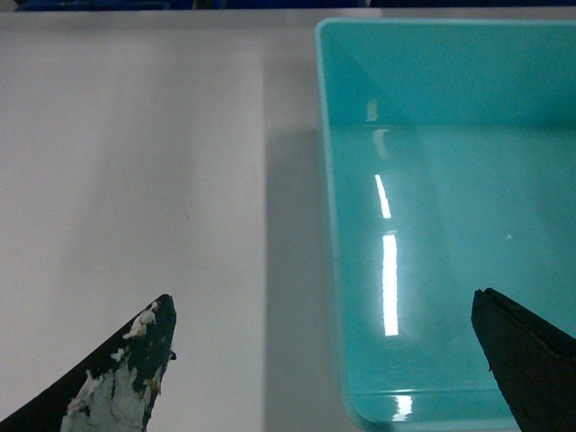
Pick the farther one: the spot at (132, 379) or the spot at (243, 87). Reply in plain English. Comparing the spot at (243, 87) and the spot at (132, 379), the more distant object is the spot at (243, 87).
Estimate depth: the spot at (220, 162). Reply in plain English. The spot at (220, 162) is at a depth of 30 cm.
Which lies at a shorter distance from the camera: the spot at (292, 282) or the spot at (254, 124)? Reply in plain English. Out of the spot at (292, 282) and the spot at (254, 124), closest to the camera is the spot at (292, 282).
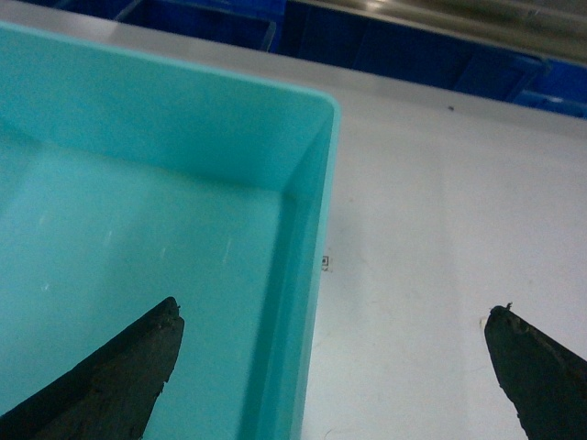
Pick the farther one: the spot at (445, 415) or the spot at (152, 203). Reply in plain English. Comparing the spot at (152, 203) and the spot at (445, 415), the more distant object is the spot at (152, 203).
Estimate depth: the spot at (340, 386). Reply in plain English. The spot at (340, 386) is at a depth of 23 cm.
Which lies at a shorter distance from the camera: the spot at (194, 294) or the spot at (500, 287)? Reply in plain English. Out of the spot at (194, 294) and the spot at (500, 287), closest to the camera is the spot at (194, 294).
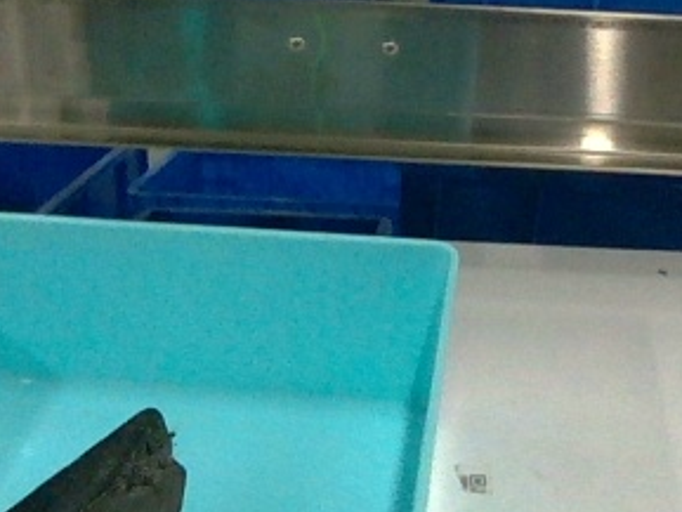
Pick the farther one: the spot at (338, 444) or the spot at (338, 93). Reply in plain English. Comparing the spot at (338, 93) and the spot at (338, 444), the more distant object is the spot at (338, 93).
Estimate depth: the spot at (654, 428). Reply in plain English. The spot at (654, 428) is at a depth of 49 cm.
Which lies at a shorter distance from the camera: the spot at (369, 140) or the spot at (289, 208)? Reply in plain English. Out of the spot at (369, 140) and the spot at (289, 208), closest to the camera is the spot at (369, 140).
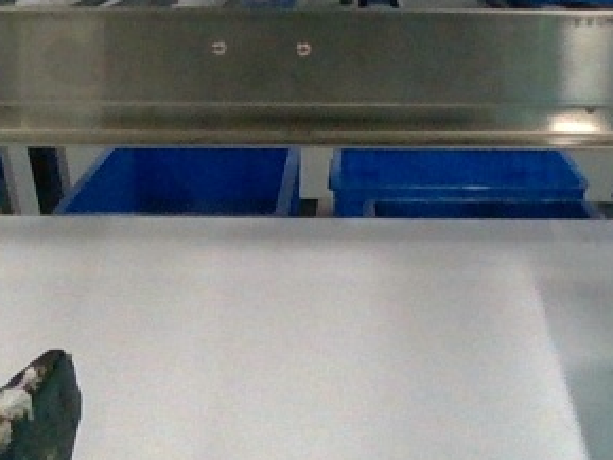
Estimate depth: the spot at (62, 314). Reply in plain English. The spot at (62, 314) is at a depth of 58 cm.
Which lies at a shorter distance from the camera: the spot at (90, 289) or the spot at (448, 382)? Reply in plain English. Out of the spot at (90, 289) and the spot at (448, 382), closest to the camera is the spot at (448, 382).
